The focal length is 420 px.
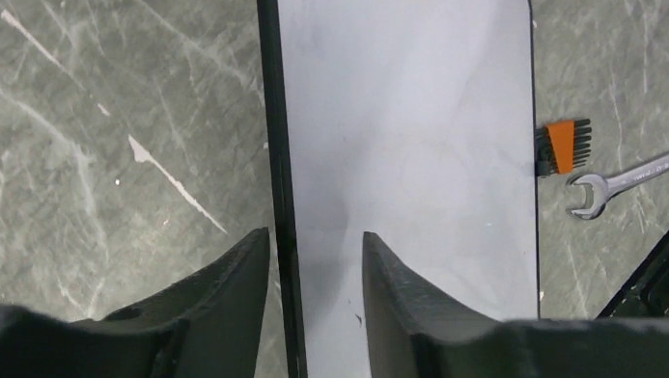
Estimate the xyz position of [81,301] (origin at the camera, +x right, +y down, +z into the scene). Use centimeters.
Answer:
(-18.2, 8.1, 29.6)

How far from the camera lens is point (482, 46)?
0.921 feet

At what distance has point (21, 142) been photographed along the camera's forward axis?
11.04 inches

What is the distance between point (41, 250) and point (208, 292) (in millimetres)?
267

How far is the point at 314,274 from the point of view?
155mm

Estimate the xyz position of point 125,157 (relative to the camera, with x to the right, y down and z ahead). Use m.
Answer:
(-0.151, -0.023, 0.299)

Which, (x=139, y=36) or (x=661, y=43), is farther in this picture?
(x=661, y=43)

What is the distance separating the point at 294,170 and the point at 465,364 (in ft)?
0.365

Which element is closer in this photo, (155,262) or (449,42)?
(449,42)

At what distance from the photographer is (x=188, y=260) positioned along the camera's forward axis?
31.5 cm

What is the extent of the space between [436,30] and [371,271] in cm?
16.6

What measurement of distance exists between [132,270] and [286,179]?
0.217 meters

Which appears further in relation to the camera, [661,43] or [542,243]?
[661,43]

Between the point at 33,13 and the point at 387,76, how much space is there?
0.831 feet

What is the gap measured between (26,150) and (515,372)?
33.8 centimetres

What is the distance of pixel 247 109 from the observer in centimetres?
32.2

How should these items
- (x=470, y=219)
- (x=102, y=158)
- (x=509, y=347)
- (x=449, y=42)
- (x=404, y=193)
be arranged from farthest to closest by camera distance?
1. (x=102, y=158)
2. (x=470, y=219)
3. (x=449, y=42)
4. (x=404, y=193)
5. (x=509, y=347)

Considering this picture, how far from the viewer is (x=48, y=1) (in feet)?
0.921

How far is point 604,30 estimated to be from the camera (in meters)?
0.418

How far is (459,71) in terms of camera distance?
0.830 ft

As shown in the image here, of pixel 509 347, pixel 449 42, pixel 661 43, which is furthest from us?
pixel 661 43

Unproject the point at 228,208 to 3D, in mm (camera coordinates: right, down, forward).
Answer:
(-82, 15, 322)

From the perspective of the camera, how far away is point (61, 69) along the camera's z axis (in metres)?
0.285
